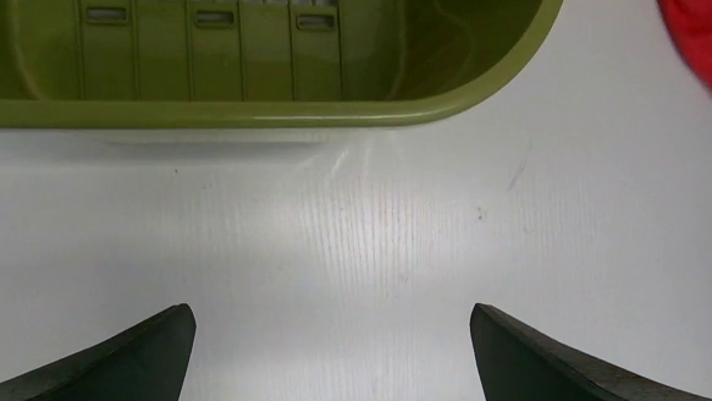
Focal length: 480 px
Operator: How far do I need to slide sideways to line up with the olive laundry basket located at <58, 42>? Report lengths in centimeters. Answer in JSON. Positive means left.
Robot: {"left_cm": 16.5}
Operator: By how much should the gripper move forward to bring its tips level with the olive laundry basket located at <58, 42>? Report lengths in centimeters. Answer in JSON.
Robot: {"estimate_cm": 19.8}
